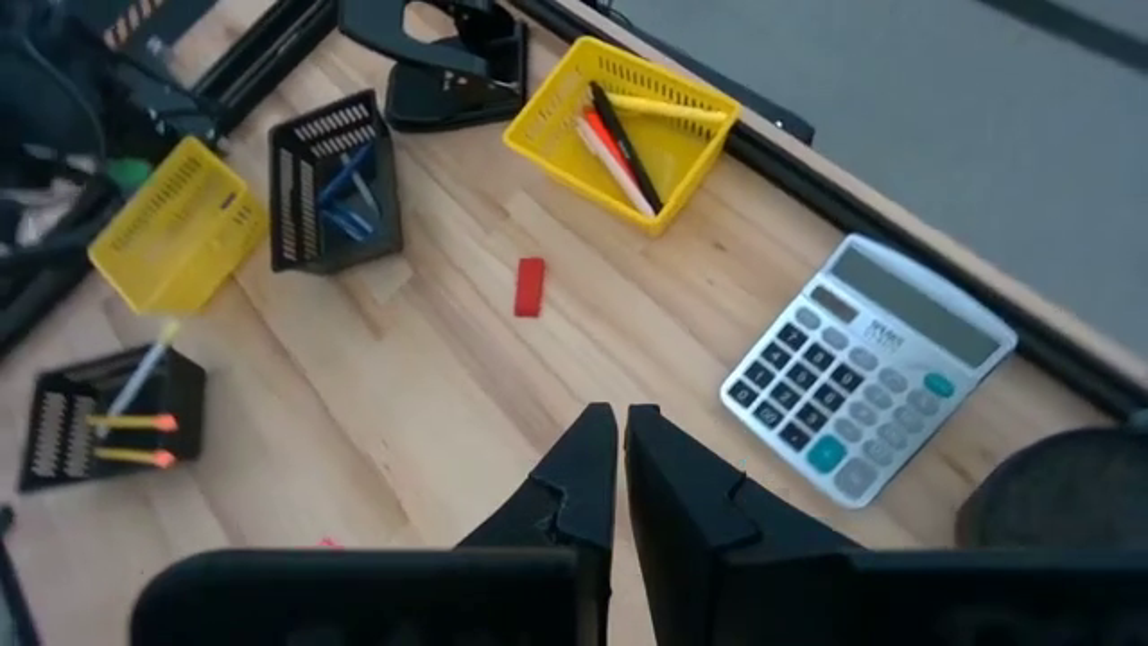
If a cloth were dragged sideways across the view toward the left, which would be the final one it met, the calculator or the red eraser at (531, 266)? the red eraser
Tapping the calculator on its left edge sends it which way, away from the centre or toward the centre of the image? away from the centre
